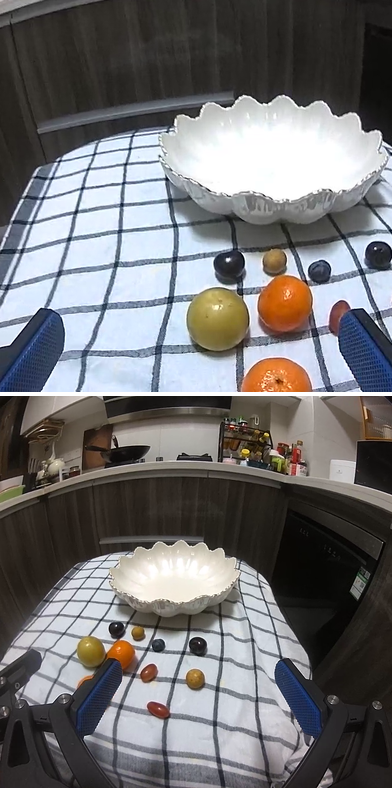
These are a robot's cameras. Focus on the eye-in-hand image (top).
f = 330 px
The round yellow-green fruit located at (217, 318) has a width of 4.6 cm.
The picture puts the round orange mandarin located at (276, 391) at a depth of 18.2 cm.
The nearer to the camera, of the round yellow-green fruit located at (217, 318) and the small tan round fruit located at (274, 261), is the round yellow-green fruit.
